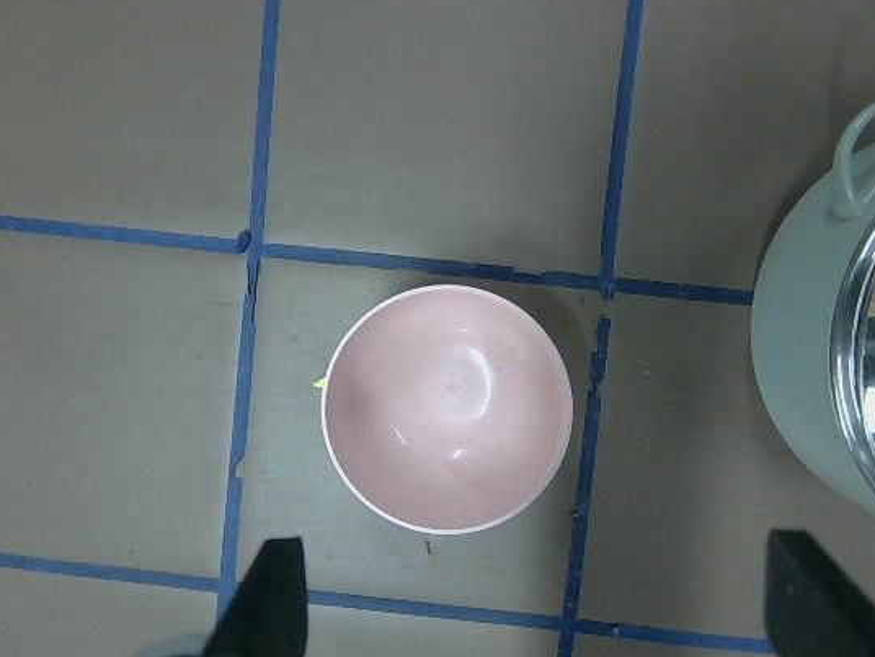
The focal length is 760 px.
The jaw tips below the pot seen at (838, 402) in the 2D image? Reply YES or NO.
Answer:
YES.
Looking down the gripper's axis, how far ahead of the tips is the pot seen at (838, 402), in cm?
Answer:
Something like 22.3 cm.
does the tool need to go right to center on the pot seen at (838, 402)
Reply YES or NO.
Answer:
YES.
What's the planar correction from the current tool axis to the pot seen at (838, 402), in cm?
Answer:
The gripper should go 17.5 cm right and 2.7 cm down.
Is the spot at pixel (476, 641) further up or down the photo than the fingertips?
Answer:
The spot at pixel (476, 641) is further down in the photo.
